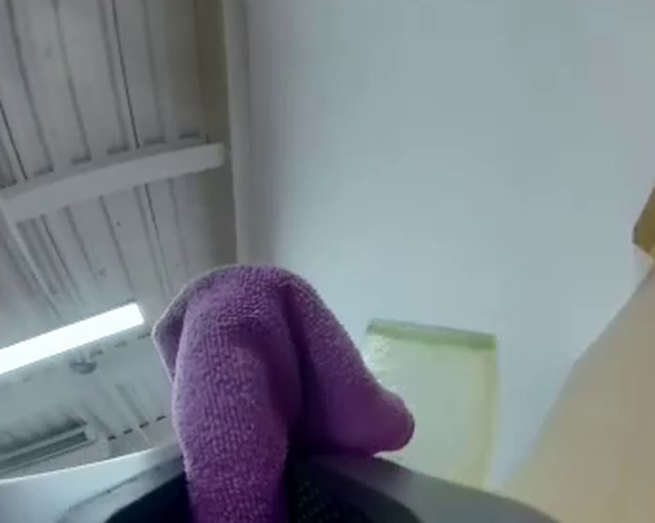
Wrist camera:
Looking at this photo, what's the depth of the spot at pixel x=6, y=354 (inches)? 37.4
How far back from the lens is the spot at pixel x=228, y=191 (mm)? 1801
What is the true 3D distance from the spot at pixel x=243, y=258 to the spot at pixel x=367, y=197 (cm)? 119.3
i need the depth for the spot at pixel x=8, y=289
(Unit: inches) 47.6
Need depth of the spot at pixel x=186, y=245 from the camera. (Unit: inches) 81.9
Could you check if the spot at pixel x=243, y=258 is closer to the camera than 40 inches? No
